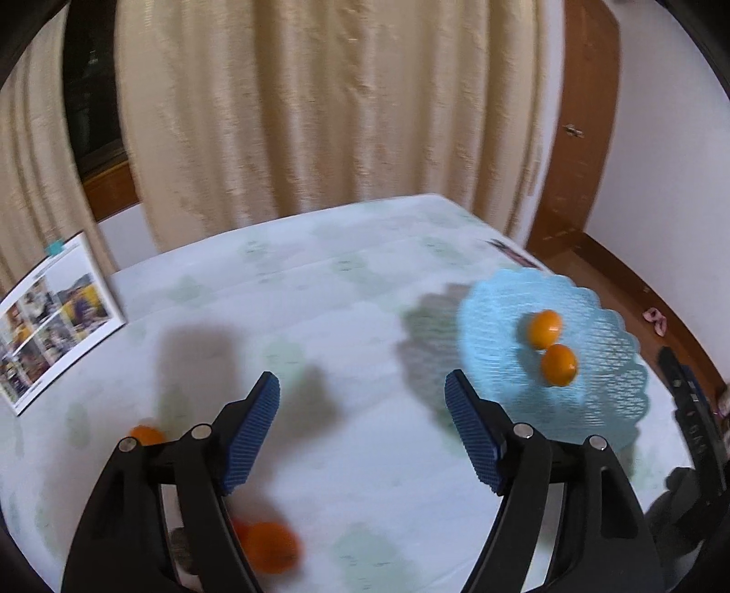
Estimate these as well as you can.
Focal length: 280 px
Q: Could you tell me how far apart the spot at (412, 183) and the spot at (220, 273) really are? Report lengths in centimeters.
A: 62.0 centimeters
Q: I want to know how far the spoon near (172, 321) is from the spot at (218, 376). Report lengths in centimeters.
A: No spoon in view
